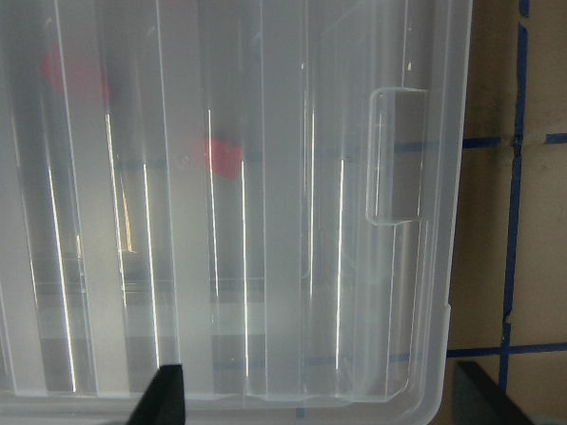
What's the distance between pixel (x=530, y=73) and pixel (x=544, y=125)? [meters] No need to be exact.
0.05 m
Pixel (x=162, y=372) is how far from the camera? [meters] No need to be exact.
0.14 m
How far off is pixel (x=547, y=269) from whoever took this picture? [meters] No need to be exact.
0.48 m
